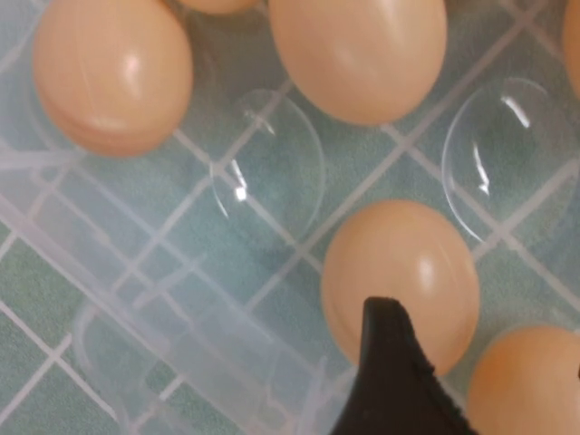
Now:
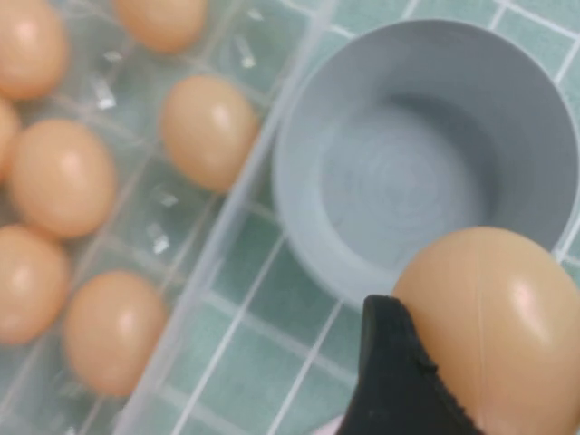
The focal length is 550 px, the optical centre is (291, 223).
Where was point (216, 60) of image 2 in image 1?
out of view
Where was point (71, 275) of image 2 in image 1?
out of view
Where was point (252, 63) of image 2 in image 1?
out of view
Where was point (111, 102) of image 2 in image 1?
out of view
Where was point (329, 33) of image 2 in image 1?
out of view
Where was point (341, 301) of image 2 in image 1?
out of view
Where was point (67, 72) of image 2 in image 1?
out of view
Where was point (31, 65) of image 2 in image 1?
out of view
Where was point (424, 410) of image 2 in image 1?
on the gripper
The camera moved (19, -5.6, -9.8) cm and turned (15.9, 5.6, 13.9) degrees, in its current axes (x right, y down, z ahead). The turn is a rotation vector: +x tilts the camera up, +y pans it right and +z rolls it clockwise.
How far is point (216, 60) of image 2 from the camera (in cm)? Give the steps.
Match in image 1: out of view, so can't triangulate
Estimated depth ≈ 27.9 cm
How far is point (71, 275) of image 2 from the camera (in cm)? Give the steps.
Match in image 1: out of view, so can't triangulate
Estimated depth ≈ 26.8 cm
